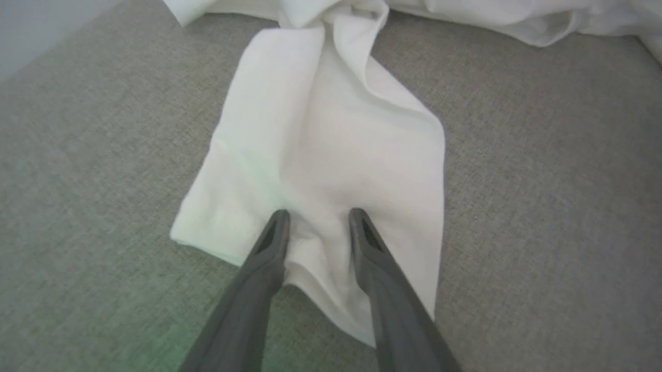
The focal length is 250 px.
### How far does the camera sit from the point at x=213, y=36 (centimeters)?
14.3

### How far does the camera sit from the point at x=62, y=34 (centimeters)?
14.0

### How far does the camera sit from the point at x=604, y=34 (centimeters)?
15.5

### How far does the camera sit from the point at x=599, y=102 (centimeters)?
13.7

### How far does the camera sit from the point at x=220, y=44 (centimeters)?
14.1

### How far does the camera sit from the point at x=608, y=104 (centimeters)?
13.6

